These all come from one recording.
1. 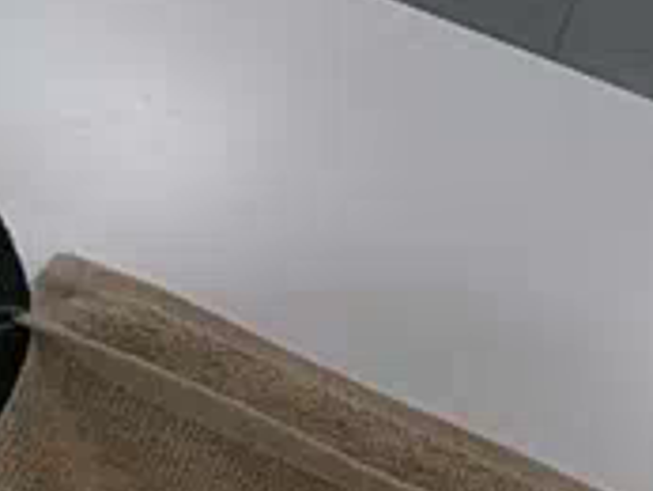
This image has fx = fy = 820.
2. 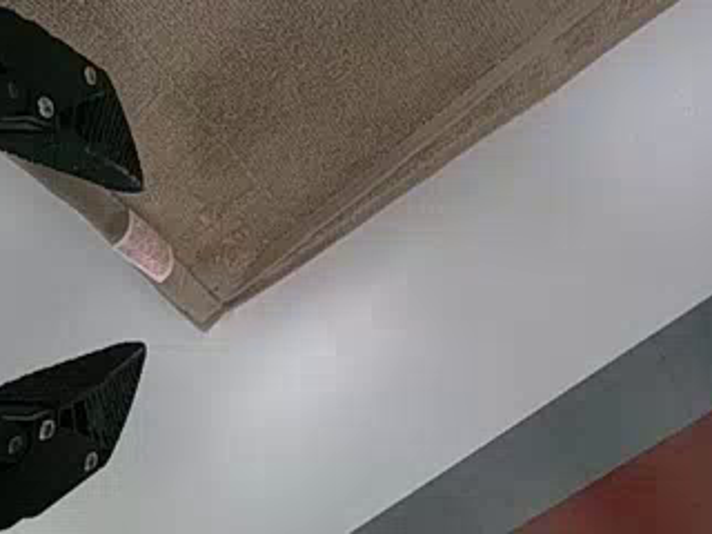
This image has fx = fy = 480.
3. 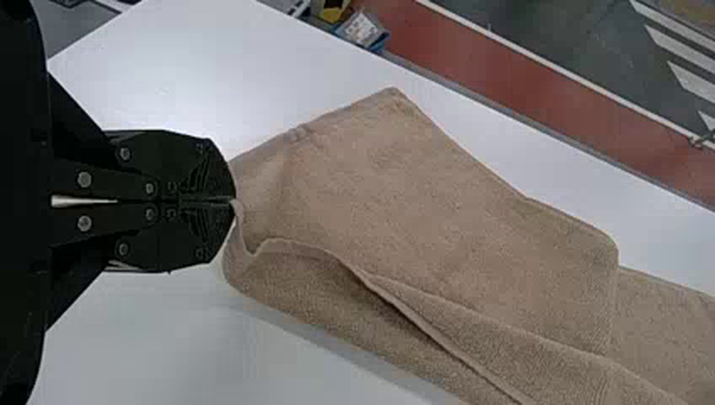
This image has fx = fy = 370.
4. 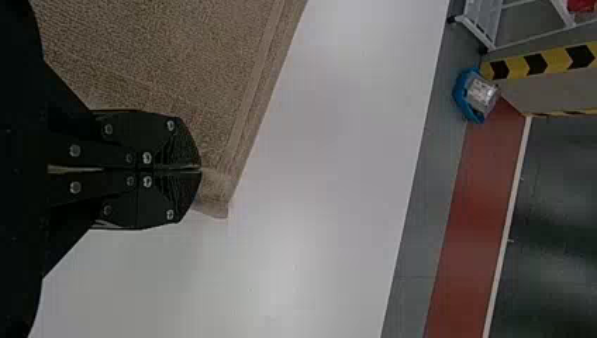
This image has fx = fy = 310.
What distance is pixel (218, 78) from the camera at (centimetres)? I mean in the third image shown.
36.6

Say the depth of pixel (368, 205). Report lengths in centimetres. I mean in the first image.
30.7

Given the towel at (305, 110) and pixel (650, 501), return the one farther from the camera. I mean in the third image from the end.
pixel (650, 501)

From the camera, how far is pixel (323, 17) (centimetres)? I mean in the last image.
28.1

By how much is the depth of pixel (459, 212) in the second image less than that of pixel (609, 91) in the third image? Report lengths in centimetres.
254.8

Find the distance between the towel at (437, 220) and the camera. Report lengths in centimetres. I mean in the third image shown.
35.0

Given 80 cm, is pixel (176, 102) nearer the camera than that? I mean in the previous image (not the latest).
yep

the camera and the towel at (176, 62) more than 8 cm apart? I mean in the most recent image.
yep

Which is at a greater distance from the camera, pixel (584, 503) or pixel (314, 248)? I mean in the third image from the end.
pixel (584, 503)

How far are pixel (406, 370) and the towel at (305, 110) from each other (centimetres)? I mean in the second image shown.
17.5

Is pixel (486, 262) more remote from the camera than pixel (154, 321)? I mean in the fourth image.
yep

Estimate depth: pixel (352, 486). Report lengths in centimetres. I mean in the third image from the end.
35.1

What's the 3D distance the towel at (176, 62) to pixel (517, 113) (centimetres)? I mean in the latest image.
279.3

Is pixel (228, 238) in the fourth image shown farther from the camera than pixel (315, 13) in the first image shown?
nope

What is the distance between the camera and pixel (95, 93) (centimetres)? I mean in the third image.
30.8

